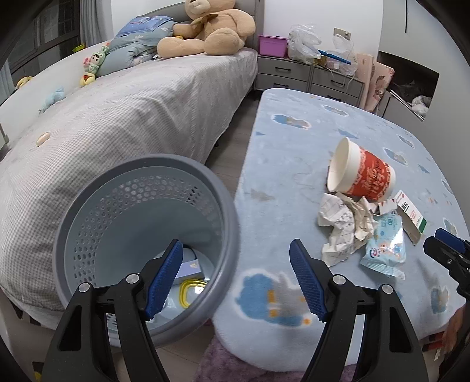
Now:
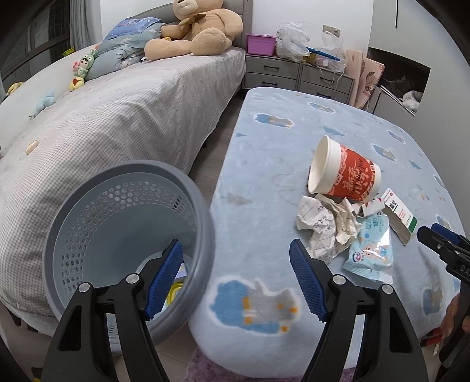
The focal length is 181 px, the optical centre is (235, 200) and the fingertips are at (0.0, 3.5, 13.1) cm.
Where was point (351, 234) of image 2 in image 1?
[369, 230]
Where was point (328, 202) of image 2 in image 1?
[348, 200]
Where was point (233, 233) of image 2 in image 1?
[258, 227]
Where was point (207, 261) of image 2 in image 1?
[234, 254]
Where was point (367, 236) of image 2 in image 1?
[383, 234]
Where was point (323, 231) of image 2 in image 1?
[344, 227]
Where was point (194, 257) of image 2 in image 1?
[222, 250]
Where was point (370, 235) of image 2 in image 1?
[385, 233]
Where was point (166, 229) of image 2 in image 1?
[183, 224]
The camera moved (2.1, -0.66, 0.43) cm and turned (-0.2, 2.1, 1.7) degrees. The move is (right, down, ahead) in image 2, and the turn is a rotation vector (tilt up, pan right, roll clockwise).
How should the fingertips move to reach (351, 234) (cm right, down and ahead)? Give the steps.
In image 1: (369, 230)
Lens distortion: too large to triangulate
Estimated depth ≈ 16.3 cm
Right of the camera ≈ 12.4 cm
Down from the camera ≈ 3.6 cm
Offset = (right, down, depth) − fingertips = (12.4, 3.6, 16.3) − (0.0, 3.5, 13.1) = (12.4, 0.1, 3.2) cm
Is that point where the fingertips would close? no
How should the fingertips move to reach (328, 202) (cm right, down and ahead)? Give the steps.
In image 1: (348, 200)
Lens distortion: too large to triangulate
Estimated depth ≈ 18.4 cm
Right of the camera ≈ 10.4 cm
Down from the camera ≈ 0.1 cm
Offset = (right, down, depth) − fingertips = (10.4, 0.1, 18.4) − (0.0, 3.5, 13.1) = (10.4, -3.4, 5.3) cm
Is that point where the fingertips would close? no
